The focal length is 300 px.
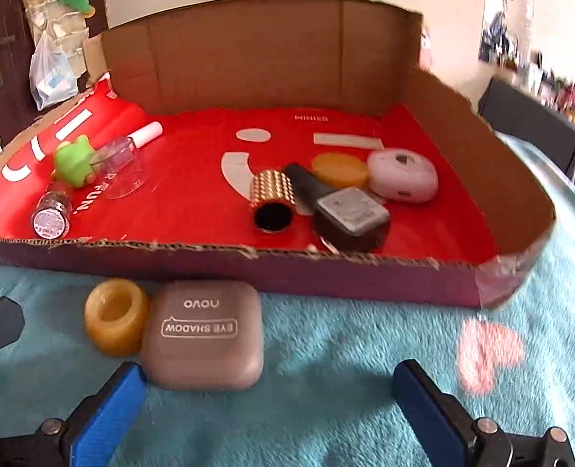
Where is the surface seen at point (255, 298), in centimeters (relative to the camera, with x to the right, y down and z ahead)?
(-1.3, 2.6, 11.7)

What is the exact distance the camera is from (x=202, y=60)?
0.940 feet

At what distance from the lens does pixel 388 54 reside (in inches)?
10.37

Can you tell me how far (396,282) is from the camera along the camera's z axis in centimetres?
11.2

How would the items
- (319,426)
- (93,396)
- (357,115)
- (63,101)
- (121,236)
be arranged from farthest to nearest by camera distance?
(63,101), (357,115), (121,236), (319,426), (93,396)

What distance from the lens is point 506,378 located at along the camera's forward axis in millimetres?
101

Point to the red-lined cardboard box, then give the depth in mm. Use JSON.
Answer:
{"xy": [220, 261], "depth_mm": 108}

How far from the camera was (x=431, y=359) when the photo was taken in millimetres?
112

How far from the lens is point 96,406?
65mm

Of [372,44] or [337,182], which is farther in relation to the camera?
[372,44]

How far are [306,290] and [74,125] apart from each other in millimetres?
303

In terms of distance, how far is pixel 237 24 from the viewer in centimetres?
25.7

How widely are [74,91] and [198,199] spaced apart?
1.11 metres

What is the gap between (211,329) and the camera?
102 millimetres

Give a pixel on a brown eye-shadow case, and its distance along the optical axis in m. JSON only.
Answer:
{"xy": [204, 335], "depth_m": 0.101}

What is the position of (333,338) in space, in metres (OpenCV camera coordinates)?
(0.020, 0.044, 0.121)

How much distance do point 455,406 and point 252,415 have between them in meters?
0.07

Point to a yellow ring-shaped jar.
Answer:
(116, 317)

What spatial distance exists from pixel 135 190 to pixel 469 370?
237 mm
